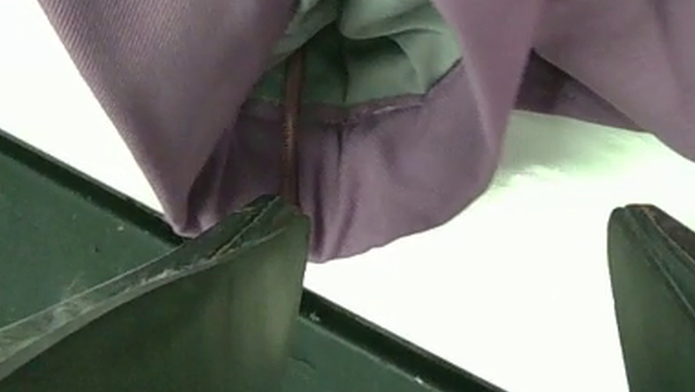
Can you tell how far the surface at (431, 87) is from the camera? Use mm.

186 mm

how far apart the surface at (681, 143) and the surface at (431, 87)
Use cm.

6 cm

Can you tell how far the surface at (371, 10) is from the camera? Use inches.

7 in

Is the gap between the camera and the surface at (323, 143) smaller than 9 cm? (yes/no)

no

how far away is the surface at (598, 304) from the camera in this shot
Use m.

0.21 m

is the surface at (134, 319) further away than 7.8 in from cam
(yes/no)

no

